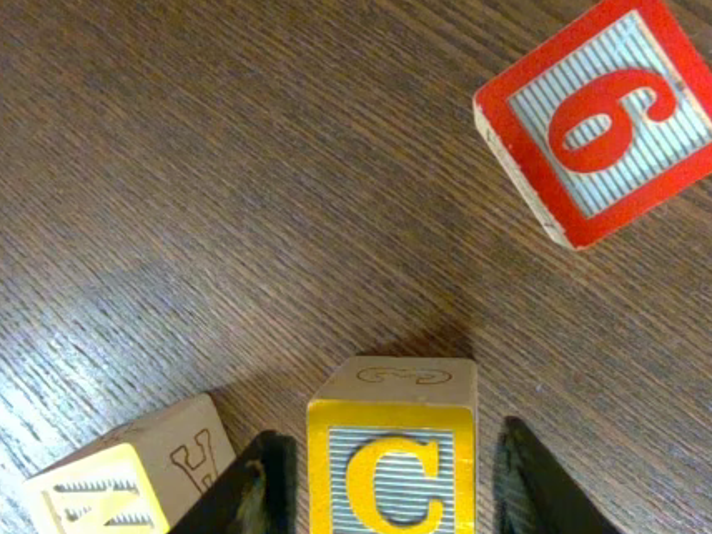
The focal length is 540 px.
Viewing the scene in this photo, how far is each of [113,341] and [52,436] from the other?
0.034 metres

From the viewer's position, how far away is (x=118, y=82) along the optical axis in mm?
134

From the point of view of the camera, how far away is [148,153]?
0.133m

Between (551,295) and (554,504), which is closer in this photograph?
(554,504)

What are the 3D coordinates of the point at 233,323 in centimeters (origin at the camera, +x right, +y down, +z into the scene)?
(-2.9, 1.4, 13.2)

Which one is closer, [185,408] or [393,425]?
[393,425]

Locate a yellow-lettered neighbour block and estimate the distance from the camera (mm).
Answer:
(133, 491), 107 mm

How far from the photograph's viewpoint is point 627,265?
109mm

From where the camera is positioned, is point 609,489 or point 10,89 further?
point 10,89

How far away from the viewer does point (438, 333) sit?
4.73 inches

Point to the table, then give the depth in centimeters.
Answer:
[93,165], 13.7 centimeters

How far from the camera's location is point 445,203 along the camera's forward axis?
0.117m

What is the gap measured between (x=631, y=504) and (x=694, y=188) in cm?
6.8

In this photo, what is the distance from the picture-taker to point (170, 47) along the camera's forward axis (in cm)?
13.0

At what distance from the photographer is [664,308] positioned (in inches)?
4.26

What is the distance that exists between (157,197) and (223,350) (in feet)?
0.134

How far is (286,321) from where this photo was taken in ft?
0.422

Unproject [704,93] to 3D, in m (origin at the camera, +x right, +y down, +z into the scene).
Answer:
(0.051, -0.025, 0.076)

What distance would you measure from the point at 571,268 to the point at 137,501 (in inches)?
3.92
